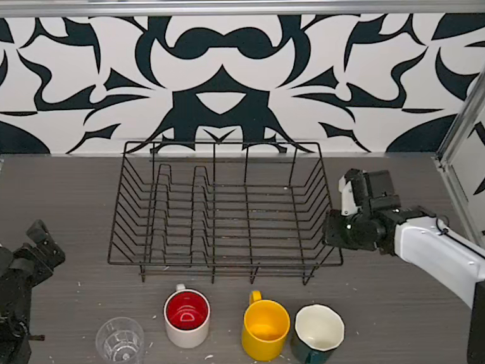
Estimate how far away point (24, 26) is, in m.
1.013
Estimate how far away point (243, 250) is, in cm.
104.1
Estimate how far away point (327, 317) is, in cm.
84.0
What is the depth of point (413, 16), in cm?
99.7
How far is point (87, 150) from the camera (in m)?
1.264
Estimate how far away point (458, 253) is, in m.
0.582
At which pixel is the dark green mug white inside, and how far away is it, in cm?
(320, 327), 85.4 cm
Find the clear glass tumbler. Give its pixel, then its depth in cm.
(119, 343), 91.0 cm
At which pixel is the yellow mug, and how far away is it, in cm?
(266, 325), 91.4 cm
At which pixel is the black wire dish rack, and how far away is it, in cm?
(213, 206), 110.3 cm
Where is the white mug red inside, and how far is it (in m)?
(186, 312), 0.937 m
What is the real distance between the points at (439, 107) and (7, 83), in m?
1.033
